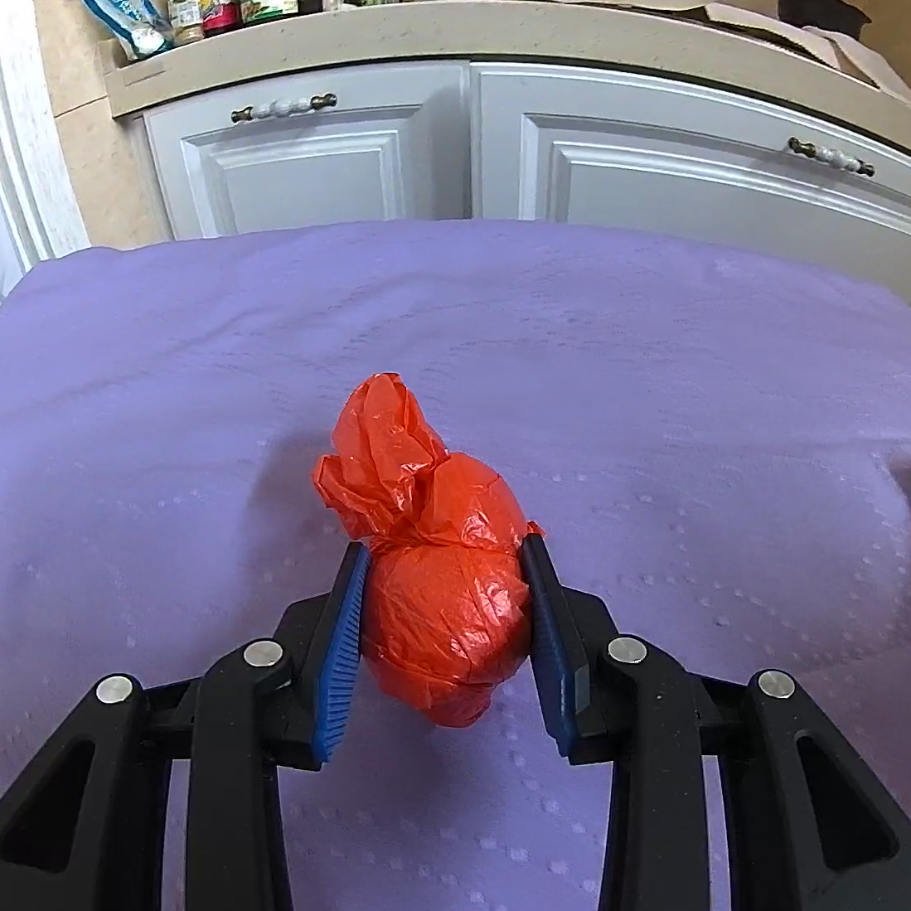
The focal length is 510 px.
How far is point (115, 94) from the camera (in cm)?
40.8
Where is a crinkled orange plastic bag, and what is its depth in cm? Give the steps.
Pixel: (443, 525)
Edges: (372, 564), (525, 520)
Apparent span = √((525 - 372)² + (564 - 520)²) = 159 px
True span ≈ 3.6 cm
Depth = focal length × true span / apparent span = 510 × 3.6 / 159 = 11.5 cm
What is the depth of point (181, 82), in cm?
41.2
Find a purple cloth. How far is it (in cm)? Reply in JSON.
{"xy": [709, 424], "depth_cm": 18.8}
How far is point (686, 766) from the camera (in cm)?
4.9
